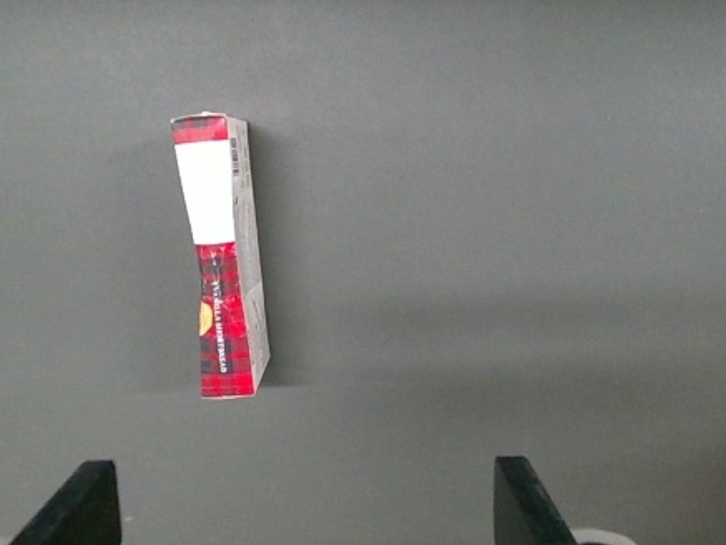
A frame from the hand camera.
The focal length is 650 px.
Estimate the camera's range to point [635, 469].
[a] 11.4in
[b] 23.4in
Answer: b
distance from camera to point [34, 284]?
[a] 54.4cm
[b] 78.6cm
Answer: a
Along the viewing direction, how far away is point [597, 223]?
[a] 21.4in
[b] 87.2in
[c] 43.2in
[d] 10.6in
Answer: a
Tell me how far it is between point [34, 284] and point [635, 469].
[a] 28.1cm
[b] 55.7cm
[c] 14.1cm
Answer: b
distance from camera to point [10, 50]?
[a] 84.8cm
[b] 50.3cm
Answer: b
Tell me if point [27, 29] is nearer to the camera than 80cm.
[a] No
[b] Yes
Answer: b
